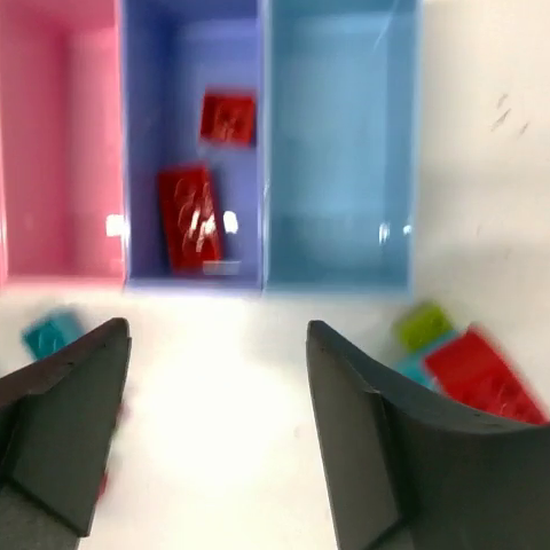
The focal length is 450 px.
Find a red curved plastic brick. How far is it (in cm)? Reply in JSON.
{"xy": [186, 188], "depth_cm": 28.0}
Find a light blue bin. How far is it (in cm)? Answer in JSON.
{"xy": [342, 79], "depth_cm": 27.9}
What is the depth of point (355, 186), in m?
0.284
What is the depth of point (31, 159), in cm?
27.5
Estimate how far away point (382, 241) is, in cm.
28.3
